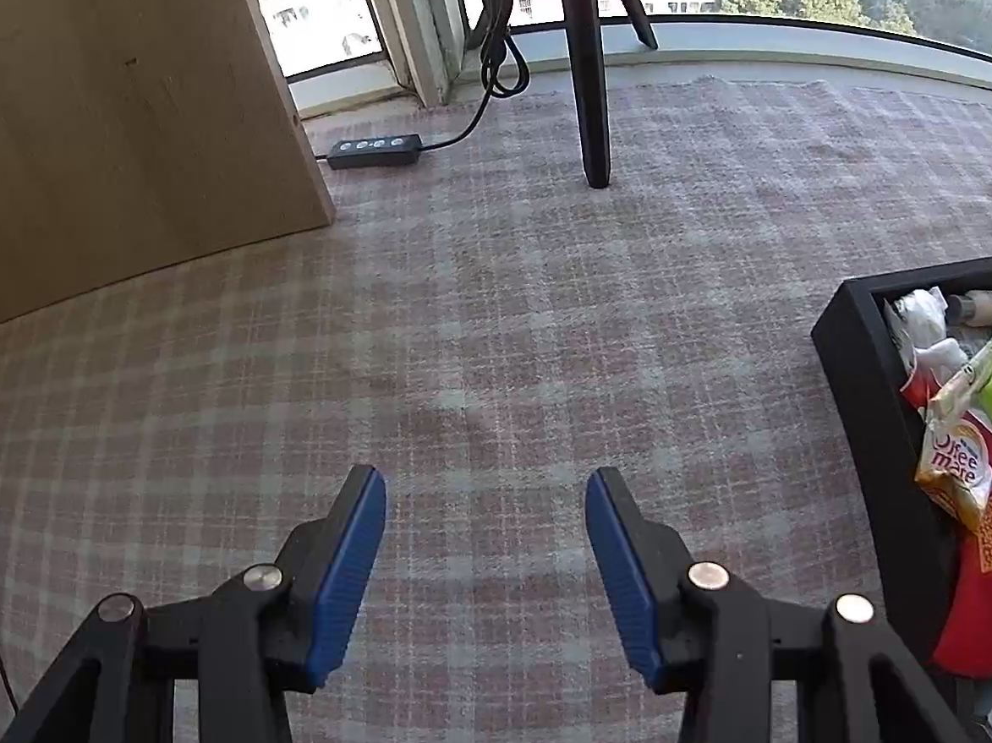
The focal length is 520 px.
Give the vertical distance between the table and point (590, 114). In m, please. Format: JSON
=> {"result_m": 0.041}
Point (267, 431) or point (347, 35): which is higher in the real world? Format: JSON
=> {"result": "point (347, 35)"}
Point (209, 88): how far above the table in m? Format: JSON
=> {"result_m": 0.110}
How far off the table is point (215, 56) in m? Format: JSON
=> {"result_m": 0.126}
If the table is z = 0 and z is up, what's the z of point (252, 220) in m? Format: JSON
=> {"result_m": 0.018}
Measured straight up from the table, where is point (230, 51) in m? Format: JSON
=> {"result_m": 0.126}
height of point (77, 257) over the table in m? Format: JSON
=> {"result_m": 0.035}
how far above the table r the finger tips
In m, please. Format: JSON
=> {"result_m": 0.093}
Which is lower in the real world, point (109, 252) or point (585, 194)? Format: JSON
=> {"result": "point (585, 194)"}
